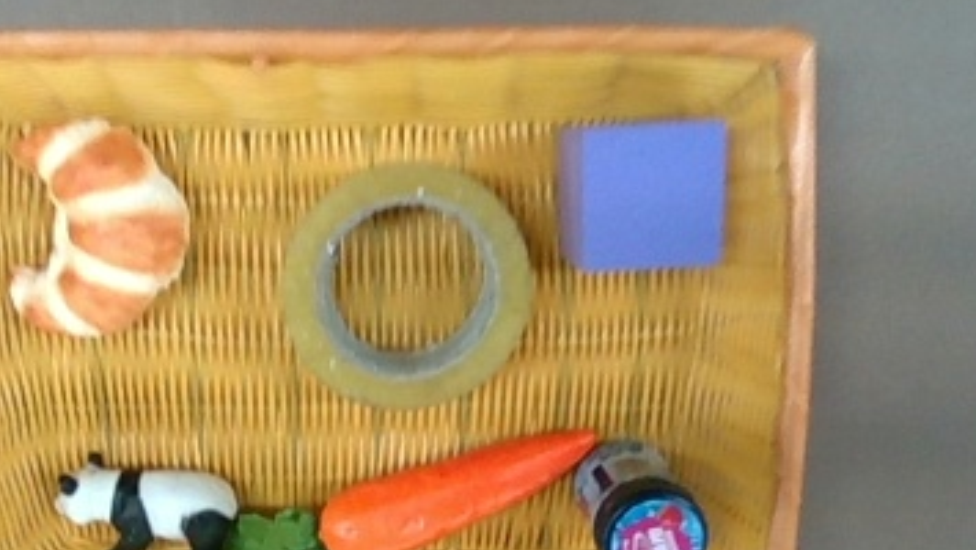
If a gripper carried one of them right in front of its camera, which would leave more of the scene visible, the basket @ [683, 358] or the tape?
the tape
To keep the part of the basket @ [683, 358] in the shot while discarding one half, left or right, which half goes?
left
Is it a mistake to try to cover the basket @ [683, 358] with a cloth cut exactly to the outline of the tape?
yes
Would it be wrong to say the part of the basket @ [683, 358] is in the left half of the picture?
yes
